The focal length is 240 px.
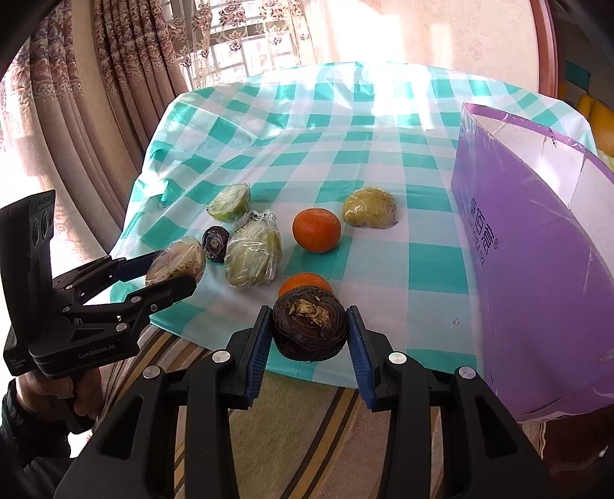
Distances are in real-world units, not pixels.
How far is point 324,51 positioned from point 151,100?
901 mm

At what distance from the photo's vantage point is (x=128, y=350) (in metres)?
0.10

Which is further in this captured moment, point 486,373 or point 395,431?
point 486,373

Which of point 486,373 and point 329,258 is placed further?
point 329,258

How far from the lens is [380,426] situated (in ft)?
0.34

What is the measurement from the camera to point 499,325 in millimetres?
107

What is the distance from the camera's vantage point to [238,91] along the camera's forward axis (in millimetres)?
543

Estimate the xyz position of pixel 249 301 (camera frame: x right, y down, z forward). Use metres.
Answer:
(-0.052, 0.041, 0.202)

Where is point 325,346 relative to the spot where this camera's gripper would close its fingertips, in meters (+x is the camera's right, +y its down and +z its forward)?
(0.007, 0.006, -0.025)

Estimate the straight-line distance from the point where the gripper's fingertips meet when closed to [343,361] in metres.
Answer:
0.04

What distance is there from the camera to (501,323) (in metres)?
0.10

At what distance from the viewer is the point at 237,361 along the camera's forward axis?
0.08m

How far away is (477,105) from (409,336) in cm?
27.5

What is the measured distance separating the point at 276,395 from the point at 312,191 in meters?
0.25

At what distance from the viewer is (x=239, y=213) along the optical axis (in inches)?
10.56

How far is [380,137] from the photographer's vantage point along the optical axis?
42.0 cm

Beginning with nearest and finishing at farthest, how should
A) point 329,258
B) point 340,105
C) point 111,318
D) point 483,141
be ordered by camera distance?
1. point 111,318
2. point 483,141
3. point 329,258
4. point 340,105

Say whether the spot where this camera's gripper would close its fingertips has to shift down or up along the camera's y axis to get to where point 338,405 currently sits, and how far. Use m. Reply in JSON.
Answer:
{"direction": "down", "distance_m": 0.054}

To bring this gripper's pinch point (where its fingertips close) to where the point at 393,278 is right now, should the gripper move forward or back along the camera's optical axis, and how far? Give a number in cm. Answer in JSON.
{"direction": "forward", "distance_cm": 6.5}

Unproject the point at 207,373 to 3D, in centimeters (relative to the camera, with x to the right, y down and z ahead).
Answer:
(-3.4, 3.9, 6.6)

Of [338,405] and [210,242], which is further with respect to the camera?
[210,242]

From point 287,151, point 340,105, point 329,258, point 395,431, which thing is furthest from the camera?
point 340,105

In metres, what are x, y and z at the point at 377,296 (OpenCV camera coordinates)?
(0.056, 0.034, 0.185)

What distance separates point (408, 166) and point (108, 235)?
27.29 inches

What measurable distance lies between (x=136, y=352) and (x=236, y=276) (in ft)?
0.35

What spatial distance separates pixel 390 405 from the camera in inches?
2.49

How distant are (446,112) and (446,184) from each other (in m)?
0.33
